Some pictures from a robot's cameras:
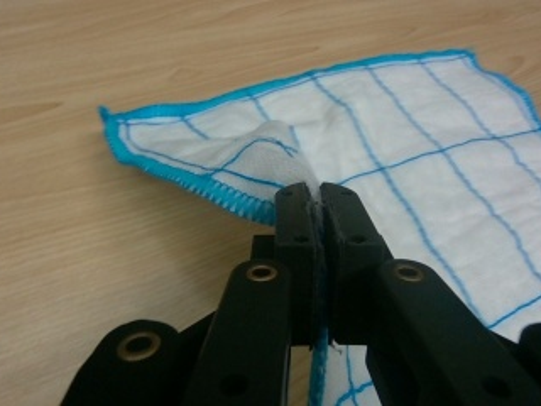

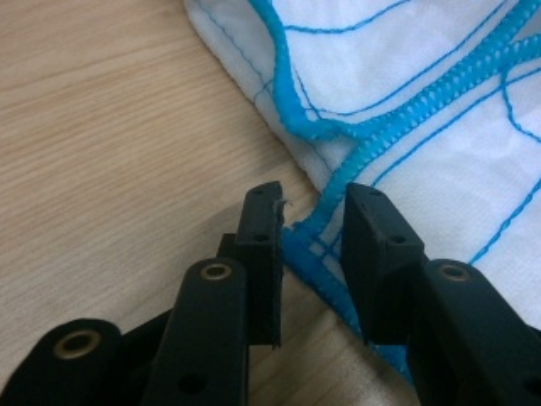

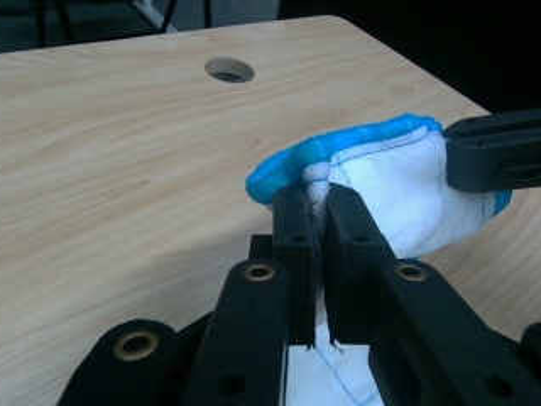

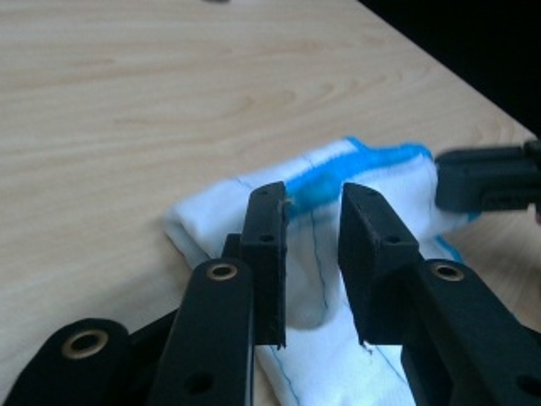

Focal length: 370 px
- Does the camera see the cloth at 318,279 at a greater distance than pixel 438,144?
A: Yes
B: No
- B
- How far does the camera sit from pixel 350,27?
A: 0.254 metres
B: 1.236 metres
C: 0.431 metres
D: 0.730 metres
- C
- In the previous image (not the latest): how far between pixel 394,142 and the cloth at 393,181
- 0.016 metres
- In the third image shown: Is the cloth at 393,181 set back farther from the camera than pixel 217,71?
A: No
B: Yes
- A
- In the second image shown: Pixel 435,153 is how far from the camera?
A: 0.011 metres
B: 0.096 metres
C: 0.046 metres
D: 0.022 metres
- B
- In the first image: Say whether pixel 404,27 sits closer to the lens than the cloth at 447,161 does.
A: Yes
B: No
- B
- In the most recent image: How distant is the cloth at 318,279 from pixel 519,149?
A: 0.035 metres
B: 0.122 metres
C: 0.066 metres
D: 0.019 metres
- B
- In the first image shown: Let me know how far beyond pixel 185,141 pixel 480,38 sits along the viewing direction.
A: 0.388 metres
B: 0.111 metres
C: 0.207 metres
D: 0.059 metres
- B
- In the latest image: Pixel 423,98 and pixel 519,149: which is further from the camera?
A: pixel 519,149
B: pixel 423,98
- B
